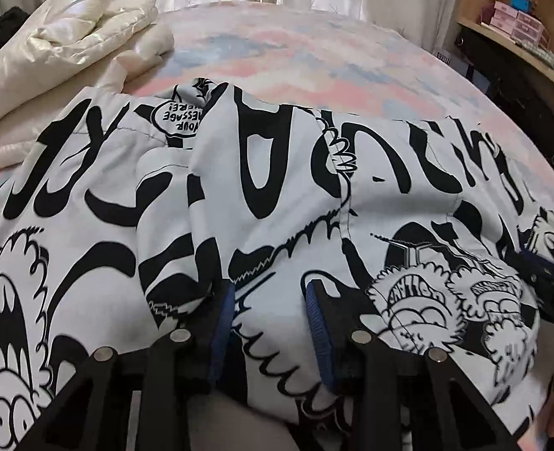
Of the pair the surface at (391, 94) and the surface at (103, 151), the one farther out is the surface at (391, 94).
distance from the surface at (382, 193) to the surface at (120, 95) is roughly 21.1 cm
Measured from the camera, the surface at (307, 340) is 9.7 cm away.
The segment joining the surface at (428, 293) and the surface at (114, 194) has a length of 18.4 cm.
Between the surface at (120, 95) and the surface at (428, 293), the one more in the foreground is the surface at (428, 293).
Looking through the camera, the surface at (114, 194) is about 12.5 cm away.
Between the surface at (103, 151) and the surface at (391, 94), the distance is 33.5 cm.
